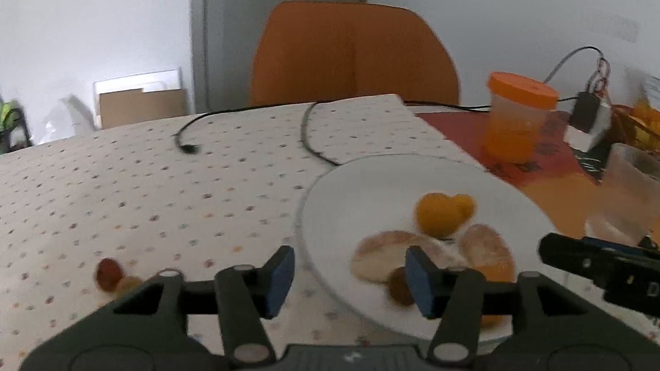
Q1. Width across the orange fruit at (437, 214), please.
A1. It measures about 36 millimeters.

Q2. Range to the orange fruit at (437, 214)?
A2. 262 millimeters or so.

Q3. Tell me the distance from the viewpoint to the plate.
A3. Depth: 294 millimeters.

